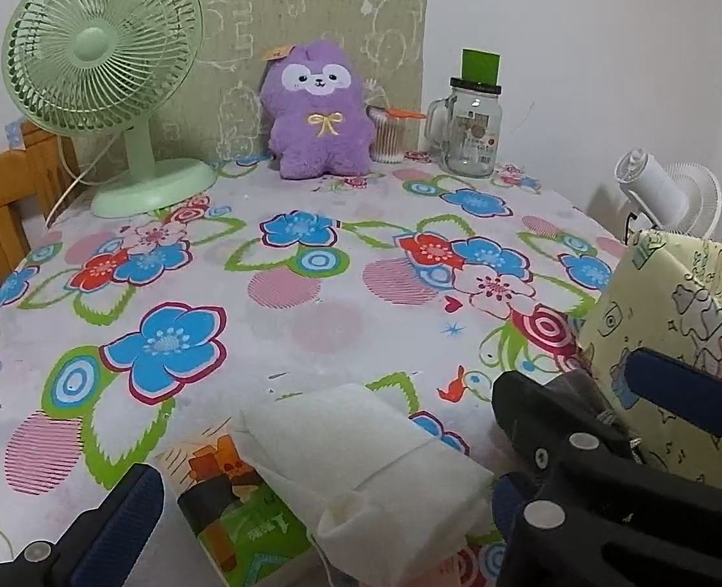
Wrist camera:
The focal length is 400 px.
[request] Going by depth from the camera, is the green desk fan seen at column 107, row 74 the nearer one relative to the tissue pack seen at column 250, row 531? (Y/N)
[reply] N
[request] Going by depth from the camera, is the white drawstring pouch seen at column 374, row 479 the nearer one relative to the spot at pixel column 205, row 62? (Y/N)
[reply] Y
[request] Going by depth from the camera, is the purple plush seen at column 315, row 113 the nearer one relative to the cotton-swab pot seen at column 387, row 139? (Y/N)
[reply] Y
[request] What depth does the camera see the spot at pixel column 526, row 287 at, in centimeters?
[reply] 31.1
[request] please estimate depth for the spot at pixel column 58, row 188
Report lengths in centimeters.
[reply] 48.1
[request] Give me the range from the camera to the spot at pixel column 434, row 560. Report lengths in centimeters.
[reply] 10.3
